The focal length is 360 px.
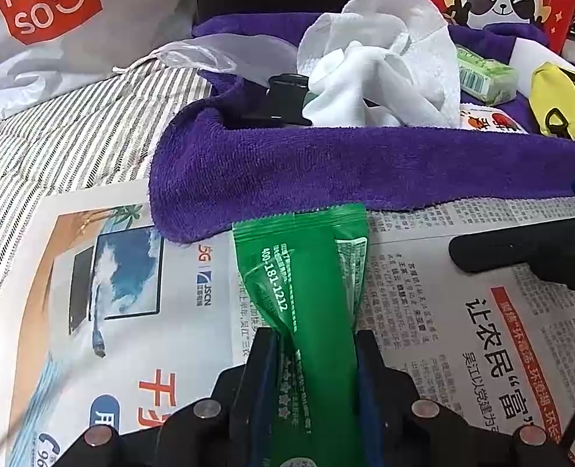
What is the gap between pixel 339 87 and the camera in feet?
0.506

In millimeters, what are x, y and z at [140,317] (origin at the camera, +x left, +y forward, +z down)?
(60, 134, 33)

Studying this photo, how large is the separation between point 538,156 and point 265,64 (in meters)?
0.176

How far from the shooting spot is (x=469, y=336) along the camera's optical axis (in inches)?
4.93

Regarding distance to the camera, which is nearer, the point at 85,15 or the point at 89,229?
the point at 89,229

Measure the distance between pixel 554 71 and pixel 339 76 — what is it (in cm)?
17.0

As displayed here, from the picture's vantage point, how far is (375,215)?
168 millimetres

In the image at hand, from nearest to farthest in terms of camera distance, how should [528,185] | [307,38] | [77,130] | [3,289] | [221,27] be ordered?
1. [3,289]
2. [528,185]
3. [307,38]
4. [77,130]
5. [221,27]

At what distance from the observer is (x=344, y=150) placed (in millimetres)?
152

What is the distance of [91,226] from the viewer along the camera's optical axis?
0.168 meters

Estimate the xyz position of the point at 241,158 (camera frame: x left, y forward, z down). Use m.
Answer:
(0.020, 0.150, -0.032)

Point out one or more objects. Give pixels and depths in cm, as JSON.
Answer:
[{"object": "newspaper", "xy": [523, 342], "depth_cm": 12.1}, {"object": "purple towel", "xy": [377, 172], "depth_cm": 15.8}, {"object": "green sachet", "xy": [306, 348], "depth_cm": 11.3}]

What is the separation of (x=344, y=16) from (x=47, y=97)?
281mm

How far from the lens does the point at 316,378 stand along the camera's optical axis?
0.106 m

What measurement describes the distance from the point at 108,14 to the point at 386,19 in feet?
0.753

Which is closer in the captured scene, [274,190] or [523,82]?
[274,190]

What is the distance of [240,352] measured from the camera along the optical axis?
125 millimetres

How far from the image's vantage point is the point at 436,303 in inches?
5.37
